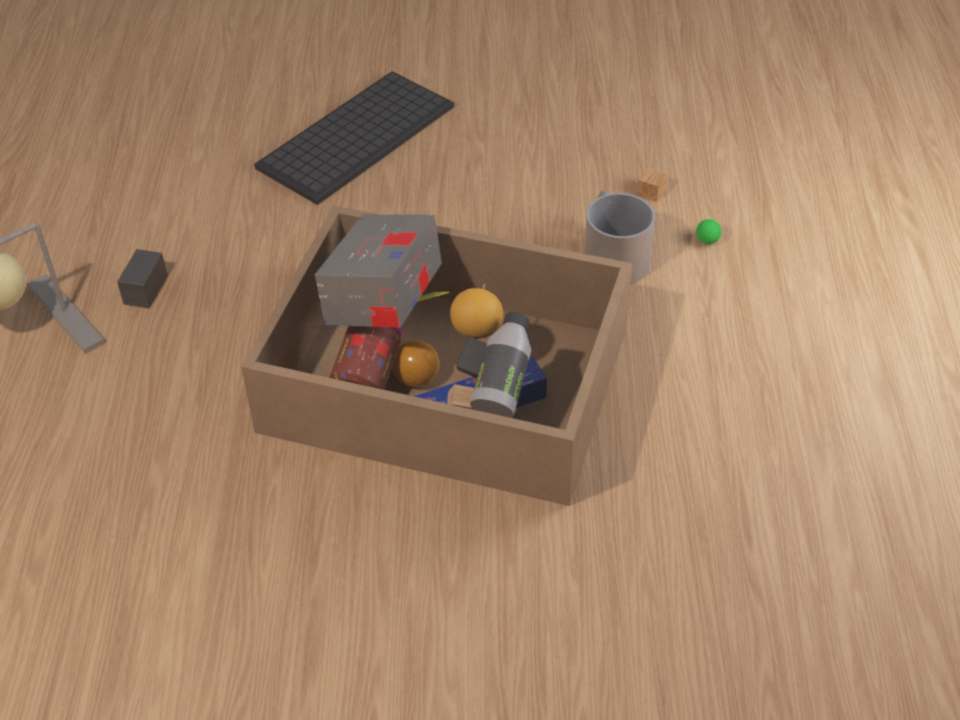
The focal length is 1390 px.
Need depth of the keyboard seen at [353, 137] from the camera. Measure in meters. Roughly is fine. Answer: roughly 2.1 m
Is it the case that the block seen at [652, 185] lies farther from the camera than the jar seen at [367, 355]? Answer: yes
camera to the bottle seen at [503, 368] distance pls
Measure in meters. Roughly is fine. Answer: roughly 1.6 m
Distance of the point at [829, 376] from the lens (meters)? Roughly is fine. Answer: roughly 1.8 m
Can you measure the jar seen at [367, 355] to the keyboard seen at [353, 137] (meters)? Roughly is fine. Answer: roughly 0.5 m
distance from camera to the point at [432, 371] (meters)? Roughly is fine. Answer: roughly 1.7 m
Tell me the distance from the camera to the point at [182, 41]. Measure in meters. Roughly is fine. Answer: roughly 2.3 m
